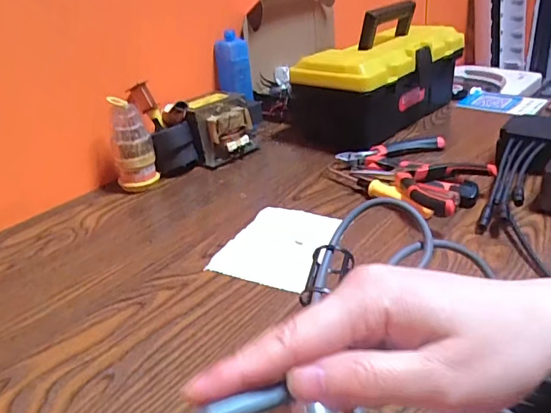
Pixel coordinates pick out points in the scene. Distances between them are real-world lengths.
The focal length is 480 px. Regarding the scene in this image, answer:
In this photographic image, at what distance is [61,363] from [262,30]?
805 millimetres

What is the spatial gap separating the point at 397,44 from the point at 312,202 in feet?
0.899

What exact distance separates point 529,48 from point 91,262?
1249mm

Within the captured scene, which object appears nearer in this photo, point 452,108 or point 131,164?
point 131,164

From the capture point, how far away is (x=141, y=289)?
1.486 ft

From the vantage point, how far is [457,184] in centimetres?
52.5

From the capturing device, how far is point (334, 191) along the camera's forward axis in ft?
1.896

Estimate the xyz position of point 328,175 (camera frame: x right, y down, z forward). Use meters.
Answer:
(0.068, -0.040, 0.614)

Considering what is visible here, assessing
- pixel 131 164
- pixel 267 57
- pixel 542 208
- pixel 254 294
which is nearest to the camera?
pixel 254 294

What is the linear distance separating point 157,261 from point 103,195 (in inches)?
7.21

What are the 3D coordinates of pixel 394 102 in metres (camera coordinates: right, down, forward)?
(0.170, -0.148, 0.681)

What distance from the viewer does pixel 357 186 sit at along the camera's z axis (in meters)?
0.575

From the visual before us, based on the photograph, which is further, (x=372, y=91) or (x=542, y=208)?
(x=372, y=91)

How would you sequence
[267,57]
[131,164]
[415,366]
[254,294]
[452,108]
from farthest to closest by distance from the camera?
1. [267,57]
2. [452,108]
3. [131,164]
4. [254,294]
5. [415,366]

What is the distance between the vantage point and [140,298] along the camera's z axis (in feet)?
1.452

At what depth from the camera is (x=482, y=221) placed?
46.8cm

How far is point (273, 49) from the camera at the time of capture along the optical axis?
116.4 cm

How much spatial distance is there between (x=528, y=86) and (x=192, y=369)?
3.239 feet

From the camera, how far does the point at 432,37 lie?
0.664 metres

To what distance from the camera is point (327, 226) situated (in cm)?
50.8

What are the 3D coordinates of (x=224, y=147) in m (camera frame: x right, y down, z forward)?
(-0.071, -0.082, 0.679)

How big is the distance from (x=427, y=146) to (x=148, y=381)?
45.9cm

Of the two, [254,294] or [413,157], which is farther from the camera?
[413,157]
